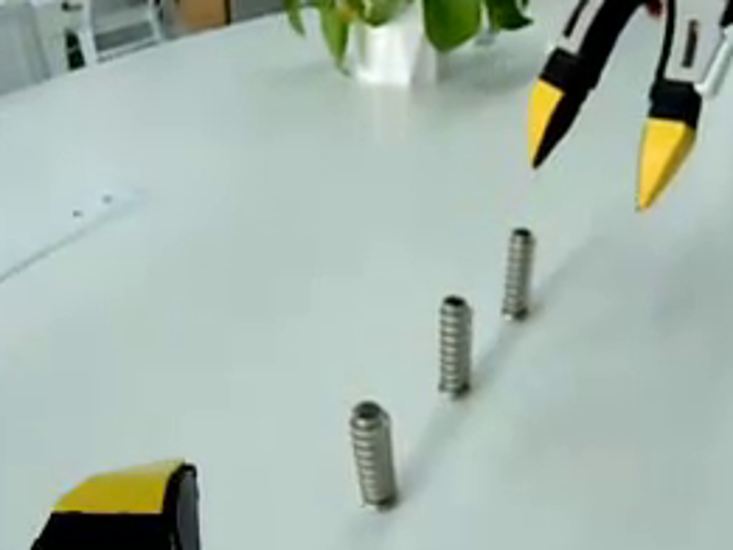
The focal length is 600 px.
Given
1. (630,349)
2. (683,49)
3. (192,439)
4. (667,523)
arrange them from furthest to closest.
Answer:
(630,349) > (192,439) > (683,49) > (667,523)

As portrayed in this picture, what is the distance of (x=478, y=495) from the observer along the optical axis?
251 millimetres

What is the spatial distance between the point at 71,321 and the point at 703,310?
1.380ft

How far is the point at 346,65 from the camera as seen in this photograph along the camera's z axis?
2.568ft

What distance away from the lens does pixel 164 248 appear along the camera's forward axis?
44.2 cm

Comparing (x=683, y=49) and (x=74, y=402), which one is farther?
(x=74, y=402)

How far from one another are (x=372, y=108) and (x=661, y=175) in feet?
1.561

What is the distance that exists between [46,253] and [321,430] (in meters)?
0.301

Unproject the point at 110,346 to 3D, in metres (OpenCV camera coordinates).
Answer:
(-0.163, 0.046, 0.349)

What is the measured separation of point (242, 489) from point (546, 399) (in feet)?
0.524

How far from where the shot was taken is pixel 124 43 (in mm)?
2809

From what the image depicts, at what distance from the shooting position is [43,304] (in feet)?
1.265

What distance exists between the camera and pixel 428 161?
0.552 metres

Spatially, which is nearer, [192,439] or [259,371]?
[192,439]

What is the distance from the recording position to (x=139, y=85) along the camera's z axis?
0.841 meters

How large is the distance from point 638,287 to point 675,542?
199mm

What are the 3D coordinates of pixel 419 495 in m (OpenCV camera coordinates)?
(0.020, 0.099, 0.254)

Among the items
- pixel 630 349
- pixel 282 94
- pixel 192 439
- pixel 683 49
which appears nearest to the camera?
pixel 683 49

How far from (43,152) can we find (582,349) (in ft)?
2.057

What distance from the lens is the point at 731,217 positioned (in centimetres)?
44.1

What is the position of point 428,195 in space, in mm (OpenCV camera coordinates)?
(51, -67, 496)

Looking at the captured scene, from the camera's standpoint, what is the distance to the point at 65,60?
2.557 metres

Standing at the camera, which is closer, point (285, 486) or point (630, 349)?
point (285, 486)
